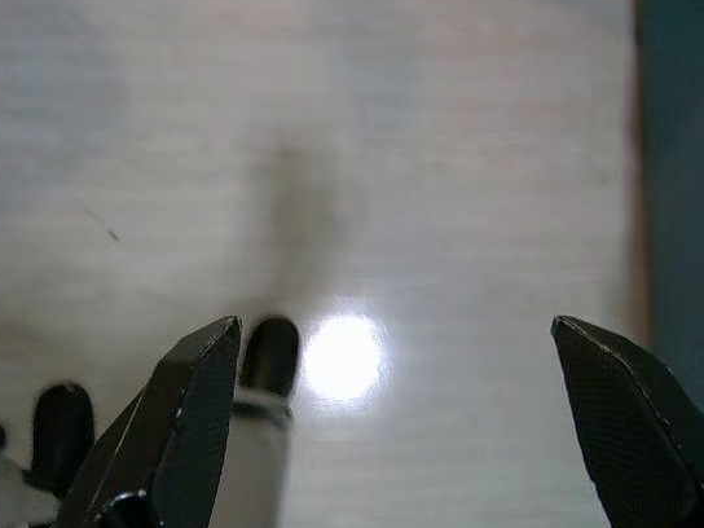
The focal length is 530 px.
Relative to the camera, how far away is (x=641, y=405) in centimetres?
7.8

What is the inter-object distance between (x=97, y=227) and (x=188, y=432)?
26.34 inches

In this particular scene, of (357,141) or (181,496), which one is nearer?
(181,496)

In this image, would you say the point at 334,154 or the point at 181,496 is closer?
the point at 181,496

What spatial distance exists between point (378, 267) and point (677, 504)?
24.07 inches

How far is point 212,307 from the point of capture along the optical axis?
66.5 cm

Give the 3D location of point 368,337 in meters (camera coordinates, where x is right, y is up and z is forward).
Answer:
(0.021, -0.094, 0.677)

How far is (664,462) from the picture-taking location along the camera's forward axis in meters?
0.072

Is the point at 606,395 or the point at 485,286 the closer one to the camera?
the point at 606,395

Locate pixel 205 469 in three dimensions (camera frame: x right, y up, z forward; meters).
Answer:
(-0.024, -0.033, 0.084)

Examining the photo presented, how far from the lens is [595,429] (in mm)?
94

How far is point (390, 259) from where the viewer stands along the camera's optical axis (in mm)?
682

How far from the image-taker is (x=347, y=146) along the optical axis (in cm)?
68.4

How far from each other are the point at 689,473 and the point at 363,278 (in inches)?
24.07

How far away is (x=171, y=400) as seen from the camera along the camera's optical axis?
0.079m

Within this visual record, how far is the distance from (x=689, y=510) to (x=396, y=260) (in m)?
0.616

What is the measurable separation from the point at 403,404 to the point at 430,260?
0.622ft

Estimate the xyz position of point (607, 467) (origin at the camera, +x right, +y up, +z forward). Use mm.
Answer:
(43, -35, 89)

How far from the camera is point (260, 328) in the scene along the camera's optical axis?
0.651 m

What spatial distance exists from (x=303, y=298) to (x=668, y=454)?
610 mm

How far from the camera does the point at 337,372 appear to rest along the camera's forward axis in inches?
26.50
